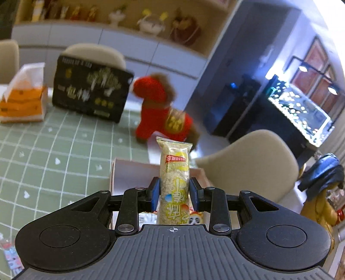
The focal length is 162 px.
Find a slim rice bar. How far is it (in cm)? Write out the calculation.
Pixel: (174, 172)
Endpoints: (160, 180), (189, 180)
Span in the image = 189 - 160 = 29 px
Actual span ≈ 2.6 cm
Depth = focal length · actual span / span in the image = 162 · 2.6 / 29 = 14.5 cm
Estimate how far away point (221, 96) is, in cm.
207.9
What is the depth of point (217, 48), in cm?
250.4
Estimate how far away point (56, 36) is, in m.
0.72
